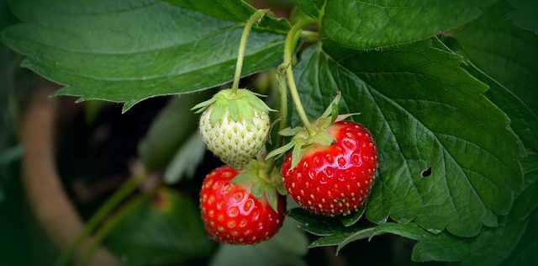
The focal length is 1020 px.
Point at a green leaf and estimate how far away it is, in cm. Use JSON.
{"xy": [421, 134], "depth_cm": 31.8}
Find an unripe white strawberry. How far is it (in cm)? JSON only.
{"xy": [234, 125], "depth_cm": 31.6}
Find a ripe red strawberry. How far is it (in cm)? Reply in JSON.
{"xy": [334, 172], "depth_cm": 31.3}
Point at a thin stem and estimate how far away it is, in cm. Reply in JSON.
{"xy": [290, 71], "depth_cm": 32.0}
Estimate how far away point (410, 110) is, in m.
0.320
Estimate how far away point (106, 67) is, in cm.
35.1
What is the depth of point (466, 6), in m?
0.292
